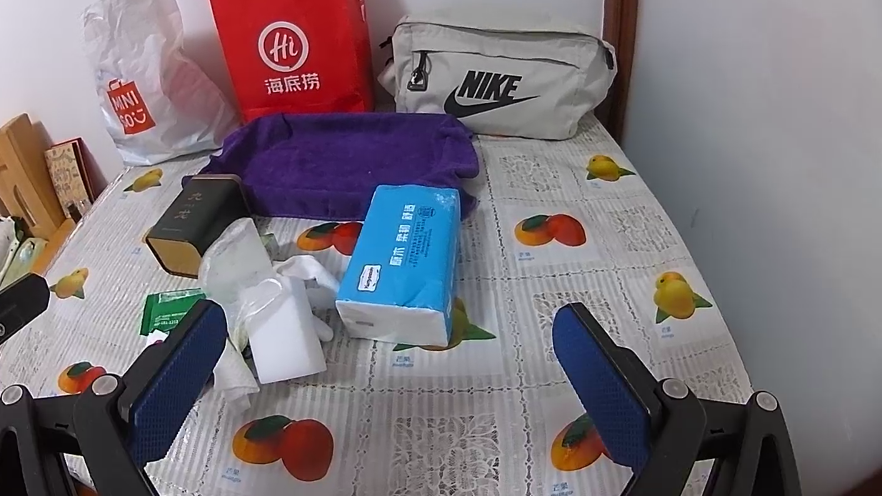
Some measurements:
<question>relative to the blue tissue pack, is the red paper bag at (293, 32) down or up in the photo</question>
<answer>up</answer>
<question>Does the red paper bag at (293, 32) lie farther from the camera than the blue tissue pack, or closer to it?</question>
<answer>farther</answer>
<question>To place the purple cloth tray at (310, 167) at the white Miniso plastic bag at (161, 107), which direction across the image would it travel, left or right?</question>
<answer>left</answer>
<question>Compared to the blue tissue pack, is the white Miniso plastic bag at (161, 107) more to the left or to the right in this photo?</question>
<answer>left</answer>
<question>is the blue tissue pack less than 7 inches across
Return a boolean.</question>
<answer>true</answer>
